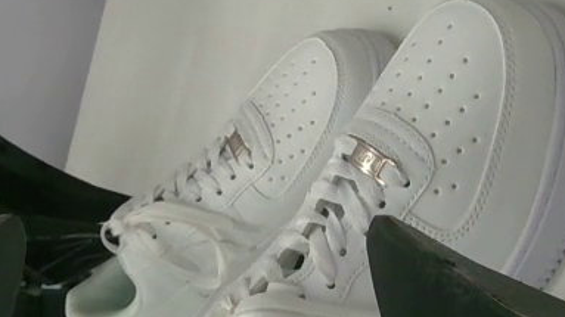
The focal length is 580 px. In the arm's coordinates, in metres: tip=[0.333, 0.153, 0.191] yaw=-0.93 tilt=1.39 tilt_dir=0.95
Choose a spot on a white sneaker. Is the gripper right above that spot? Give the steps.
White sneaker: at (472, 137)
Spot straight below the gripper: (551, 274)
Error right in the image ~ 0.002 m
Error up in the image ~ 0.050 m
Image right, in the arm's axes = (cos(yaw), sin(yaw)) = (cos(-0.93), sin(-0.93)) = (0.598, -0.802)
Image up, in the arm's axes = (-sin(yaw), cos(yaw)) = (0.802, 0.598)
Move = error right * image right + error up * image up = 0.002 * (0.598, -0.802) + 0.050 * (0.802, 0.598) = (0.041, 0.028) m
Goal = tip + move = (0.333, 0.153) + (0.041, 0.028) = (0.374, 0.181) m
Distance to move = sqrt(0.041**2 + 0.028**2) = 0.050 m
Lined up (within 0.02 m)? 0.050 >= 0.02, so no
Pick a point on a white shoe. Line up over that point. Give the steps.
White shoe: at (191, 236)
Spot straight below the gripper: (551, 274)
Error right in the image ~ -0.181 m
Error up in the image ~ 0.038 m
Image right, in the arm's axes = (cos(yaw), sin(yaw)) = (cos(-0.93), sin(-0.93)) = (0.598, -0.802)
Image up, in the arm's axes = (-sin(yaw), cos(yaw)) = (0.802, 0.598)
Move = error right * image right + error up * image up = -0.181 * (0.598, -0.802) + 0.038 * (0.802, 0.598) = (-0.078, 0.168) m
Goal = tip + move = (0.333, 0.153) + (-0.078, 0.168) = (0.255, 0.321) m
Distance to move = sqrt((-0.078)**2 + 0.168**2) = 0.185 m
Already lined up (within 0.02 m)? 0.185 >= 0.02, so no
